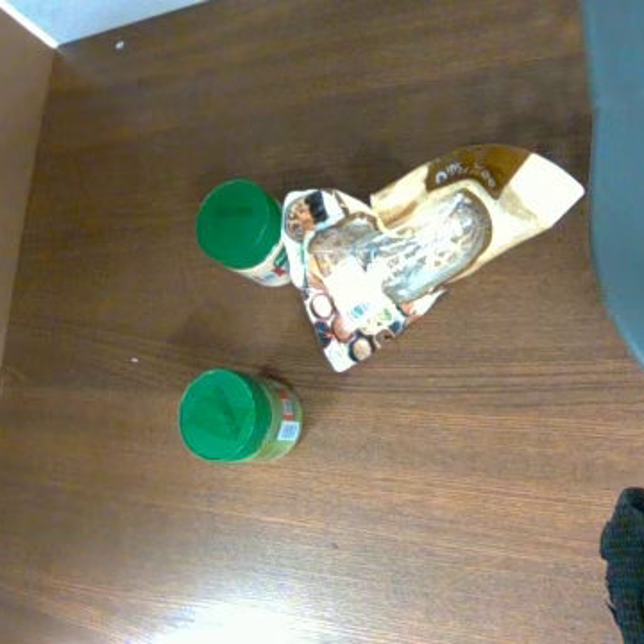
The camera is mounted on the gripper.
max dimension of the green-lidded jar at [240, 410] (cm) = 9
the green-lidded jar at [240, 410] width (real) (cm) = 6
